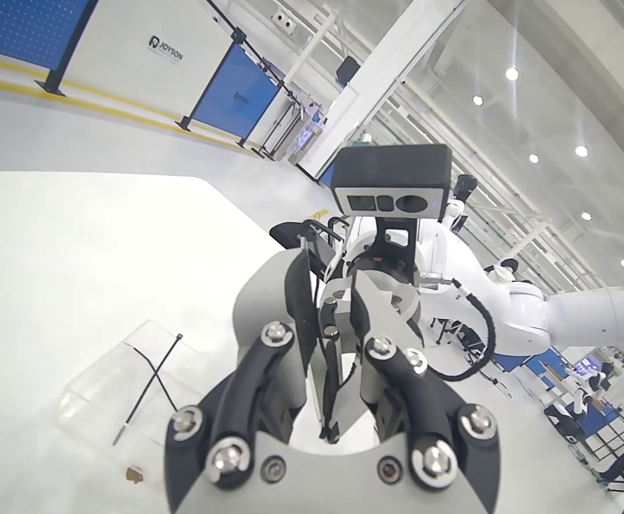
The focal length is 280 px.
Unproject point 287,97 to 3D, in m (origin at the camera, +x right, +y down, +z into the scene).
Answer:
(-0.374, -2.442, 4.383)

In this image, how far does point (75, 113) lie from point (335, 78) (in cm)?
431.9

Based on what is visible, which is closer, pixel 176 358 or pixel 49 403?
pixel 49 403

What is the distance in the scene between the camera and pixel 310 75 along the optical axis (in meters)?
5.01

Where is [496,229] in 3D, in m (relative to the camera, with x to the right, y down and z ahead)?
(3.260, -0.495, 4.721)

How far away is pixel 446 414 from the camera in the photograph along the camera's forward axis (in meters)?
0.07

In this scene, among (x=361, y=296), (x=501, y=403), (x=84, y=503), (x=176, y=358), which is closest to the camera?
(x=361, y=296)

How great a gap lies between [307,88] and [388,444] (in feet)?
19.12

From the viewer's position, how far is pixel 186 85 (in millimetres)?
2804

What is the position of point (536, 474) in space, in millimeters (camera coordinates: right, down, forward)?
(1959, 1909, 2059)

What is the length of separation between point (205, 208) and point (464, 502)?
64.2 cm

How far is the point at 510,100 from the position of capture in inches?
160.84

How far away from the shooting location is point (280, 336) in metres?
0.09

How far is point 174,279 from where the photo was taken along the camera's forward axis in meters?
0.39

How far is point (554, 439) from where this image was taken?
296.3 cm

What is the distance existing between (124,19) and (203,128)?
152.3cm

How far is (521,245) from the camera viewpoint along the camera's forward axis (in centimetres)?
456.4

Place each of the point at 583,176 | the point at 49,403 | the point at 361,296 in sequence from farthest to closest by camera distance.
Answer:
the point at 583,176, the point at 49,403, the point at 361,296

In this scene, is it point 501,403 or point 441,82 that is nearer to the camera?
point 501,403

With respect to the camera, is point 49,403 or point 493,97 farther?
point 493,97

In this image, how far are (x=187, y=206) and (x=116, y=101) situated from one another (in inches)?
98.40

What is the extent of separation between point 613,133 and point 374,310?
5.92 metres

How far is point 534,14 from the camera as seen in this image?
318.3 centimetres
